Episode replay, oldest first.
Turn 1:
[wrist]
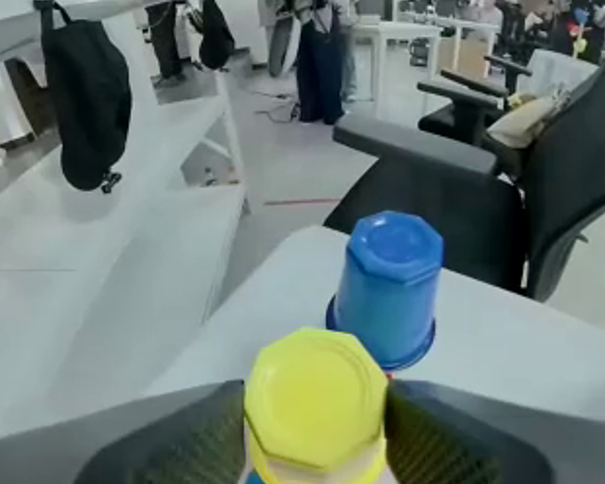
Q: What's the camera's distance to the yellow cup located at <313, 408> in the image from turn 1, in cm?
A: 10.1 cm
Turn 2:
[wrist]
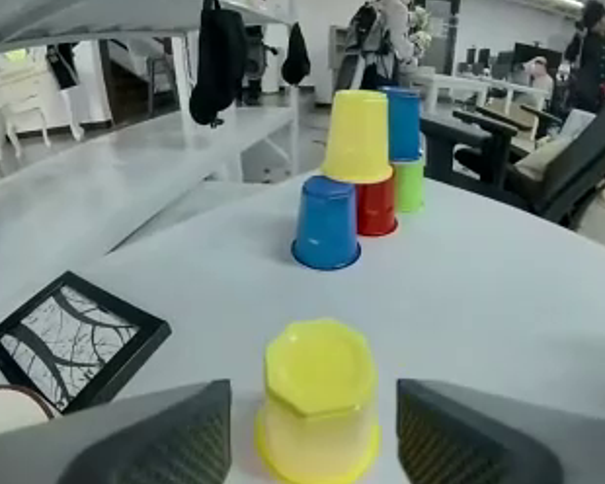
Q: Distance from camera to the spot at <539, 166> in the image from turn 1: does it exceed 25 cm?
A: Yes
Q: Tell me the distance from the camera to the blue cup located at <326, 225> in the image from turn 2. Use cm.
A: 26.6 cm
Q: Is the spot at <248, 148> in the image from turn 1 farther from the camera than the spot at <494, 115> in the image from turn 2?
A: Yes
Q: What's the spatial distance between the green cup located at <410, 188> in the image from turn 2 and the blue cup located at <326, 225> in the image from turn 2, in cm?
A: 16.2 cm
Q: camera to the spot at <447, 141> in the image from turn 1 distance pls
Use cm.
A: 38.5 cm
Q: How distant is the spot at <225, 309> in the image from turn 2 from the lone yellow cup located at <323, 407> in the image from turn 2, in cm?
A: 15.8 cm
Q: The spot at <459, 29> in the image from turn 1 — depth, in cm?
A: 309.5 cm
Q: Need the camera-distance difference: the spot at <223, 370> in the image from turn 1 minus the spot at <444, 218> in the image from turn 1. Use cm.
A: -44.1 cm
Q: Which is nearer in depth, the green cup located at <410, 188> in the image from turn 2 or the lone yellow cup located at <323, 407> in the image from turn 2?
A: The lone yellow cup
